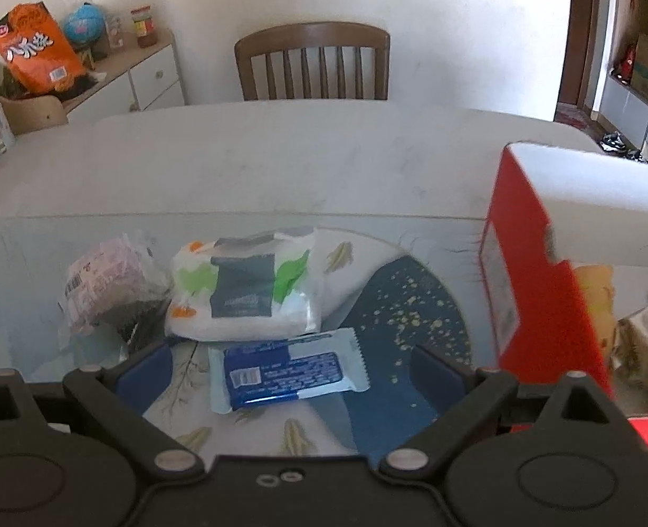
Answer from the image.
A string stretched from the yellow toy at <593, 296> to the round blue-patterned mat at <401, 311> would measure 14.6 cm.
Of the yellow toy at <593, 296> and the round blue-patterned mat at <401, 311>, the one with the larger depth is the round blue-patterned mat.
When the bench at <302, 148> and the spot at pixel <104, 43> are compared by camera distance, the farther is the spot at pixel <104, 43>.
